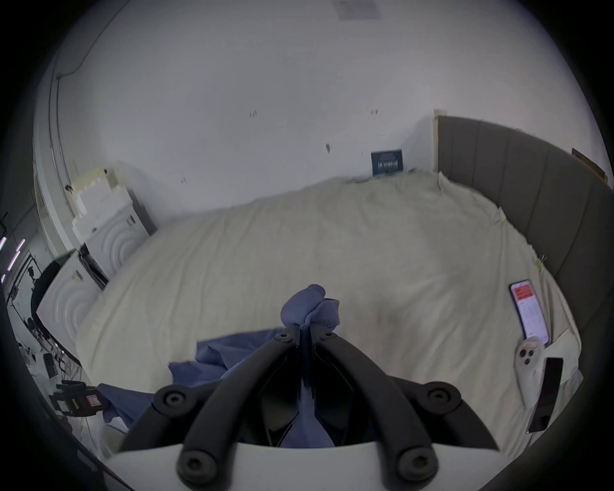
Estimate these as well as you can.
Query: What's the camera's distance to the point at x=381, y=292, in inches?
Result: Depth: 13.3 in.
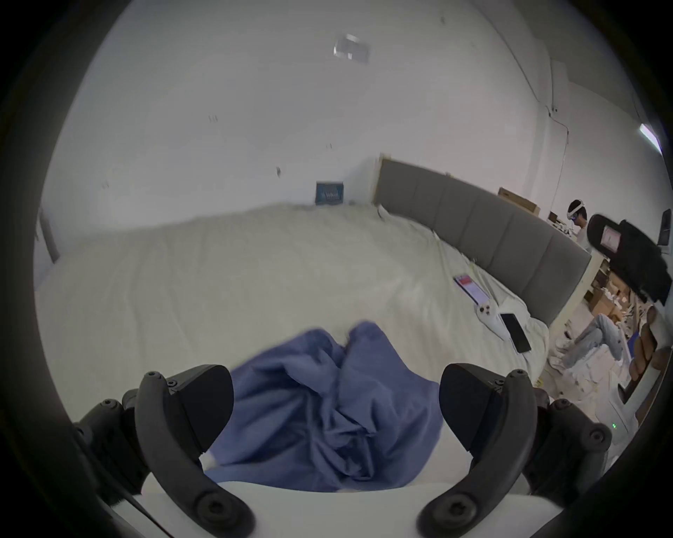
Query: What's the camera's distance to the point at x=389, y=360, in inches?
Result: Depth: 13.0 in.
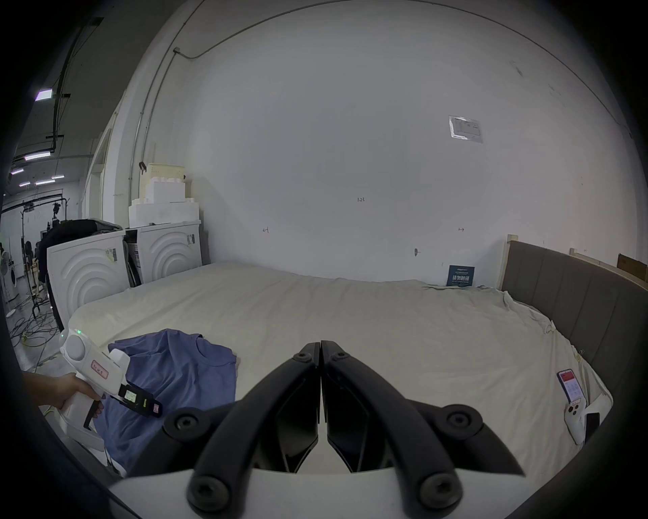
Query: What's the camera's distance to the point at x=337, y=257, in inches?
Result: Depth: 45.9 in.
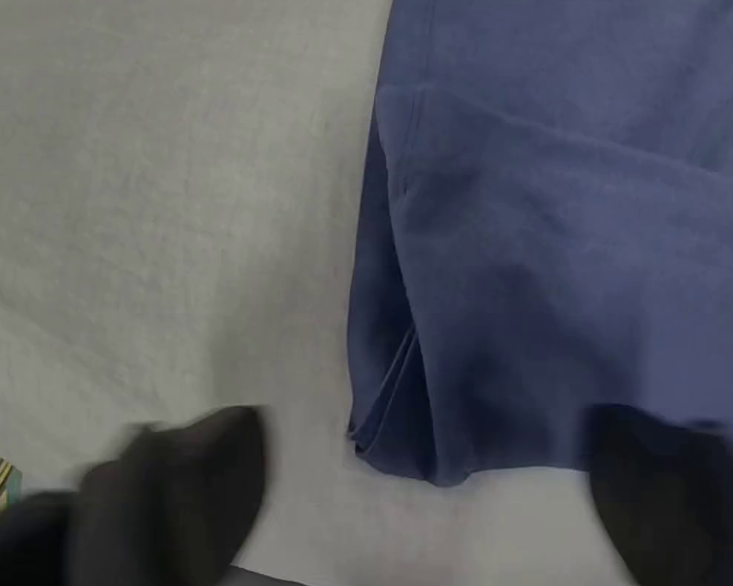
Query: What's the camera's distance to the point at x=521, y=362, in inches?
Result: Depth: 5.7 in.
